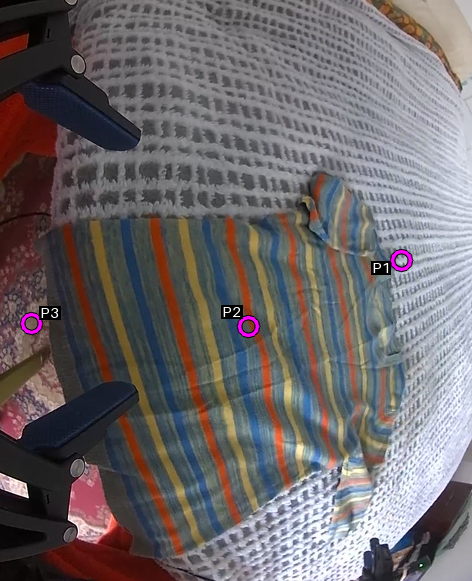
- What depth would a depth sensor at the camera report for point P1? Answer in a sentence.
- Looking through the camera, point P1 is about 47.6 centimeters away.
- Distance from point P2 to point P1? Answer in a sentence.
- Between point P1 and point P2, the distance is 37.7 centimeters.
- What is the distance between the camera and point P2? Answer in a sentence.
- The camera's distance to point P2 comes out to 28.8 centimeters.
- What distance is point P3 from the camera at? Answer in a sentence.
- Seen from the camera, point P3 lies at a depth of 56.6 centimeters.
